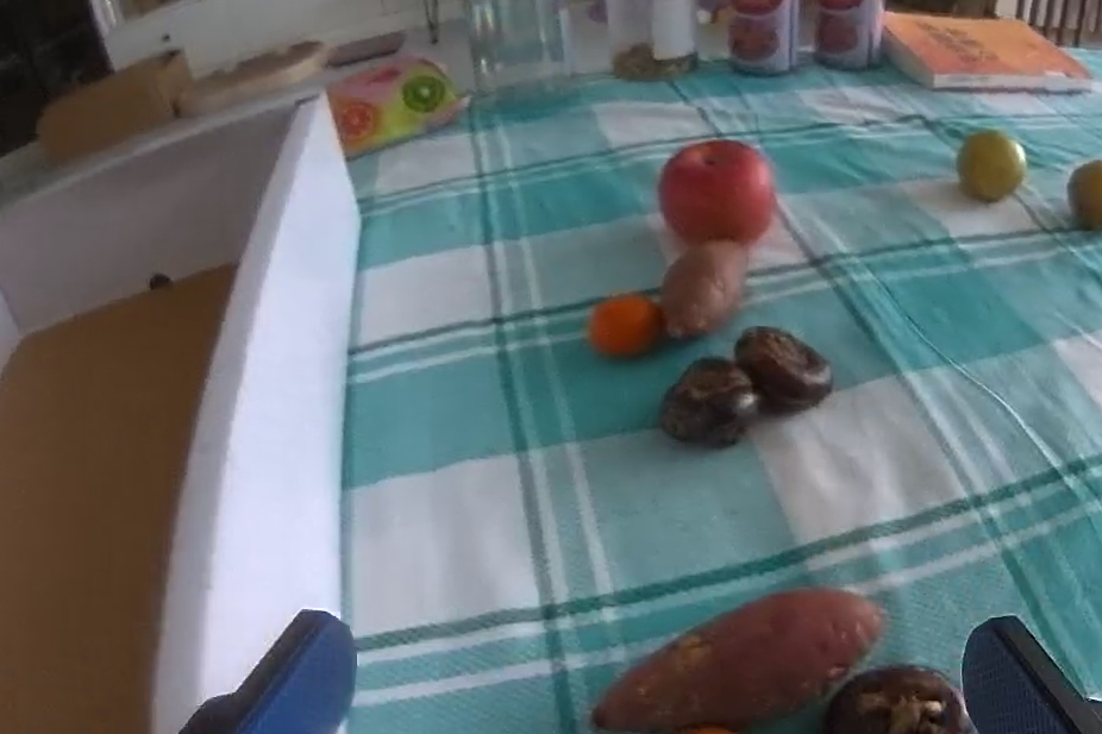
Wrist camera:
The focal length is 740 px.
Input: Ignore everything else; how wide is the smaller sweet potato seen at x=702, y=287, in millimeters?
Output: Roughly 39 mm
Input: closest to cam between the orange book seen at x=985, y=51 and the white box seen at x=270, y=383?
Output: The white box
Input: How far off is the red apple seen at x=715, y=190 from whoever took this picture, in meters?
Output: Roughly 0.380 m
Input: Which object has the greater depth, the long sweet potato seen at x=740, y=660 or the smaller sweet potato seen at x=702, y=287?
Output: The smaller sweet potato
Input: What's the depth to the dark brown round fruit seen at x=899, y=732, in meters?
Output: Roughly 0.200 m
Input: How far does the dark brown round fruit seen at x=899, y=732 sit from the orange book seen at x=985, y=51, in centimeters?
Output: Roughly 66.2 cm
